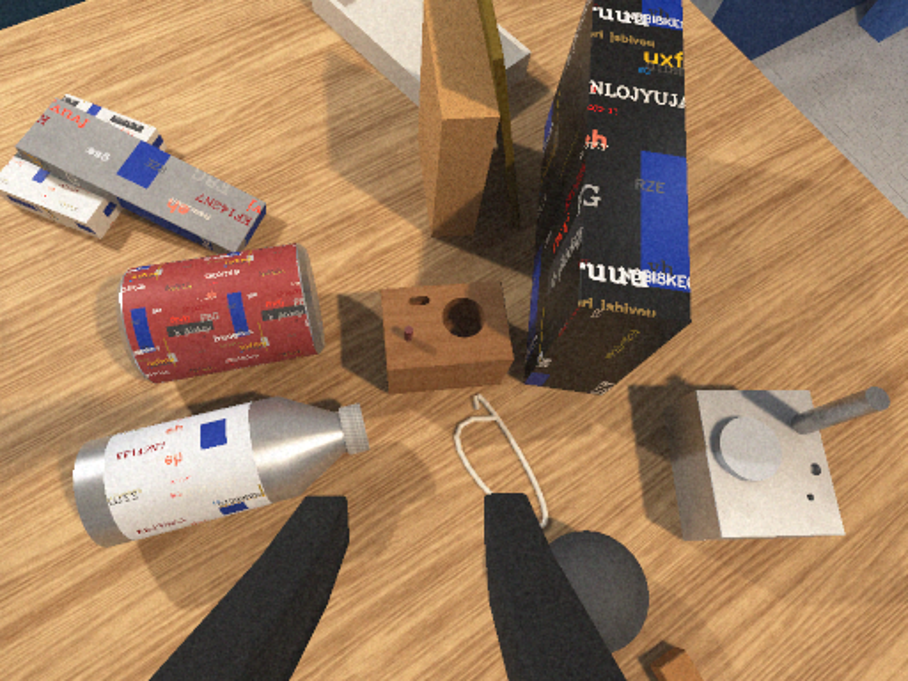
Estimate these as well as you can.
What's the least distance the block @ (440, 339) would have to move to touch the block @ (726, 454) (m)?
0.118
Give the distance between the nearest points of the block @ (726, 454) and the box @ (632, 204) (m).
0.045
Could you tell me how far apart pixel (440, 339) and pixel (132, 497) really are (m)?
0.191
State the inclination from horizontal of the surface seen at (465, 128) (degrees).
90
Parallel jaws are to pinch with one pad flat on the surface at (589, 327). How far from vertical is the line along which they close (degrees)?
90
